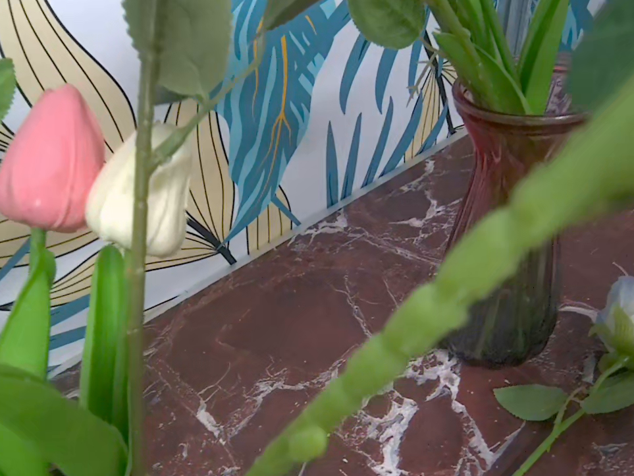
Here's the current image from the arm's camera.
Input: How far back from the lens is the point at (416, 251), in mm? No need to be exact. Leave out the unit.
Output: 539
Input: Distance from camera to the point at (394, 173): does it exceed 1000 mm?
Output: No
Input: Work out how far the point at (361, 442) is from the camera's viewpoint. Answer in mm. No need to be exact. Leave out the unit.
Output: 356
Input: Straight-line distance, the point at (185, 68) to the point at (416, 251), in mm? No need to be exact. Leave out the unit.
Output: 444
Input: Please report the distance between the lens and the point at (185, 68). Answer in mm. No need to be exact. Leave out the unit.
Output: 127
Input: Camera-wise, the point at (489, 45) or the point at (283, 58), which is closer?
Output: point at (489, 45)
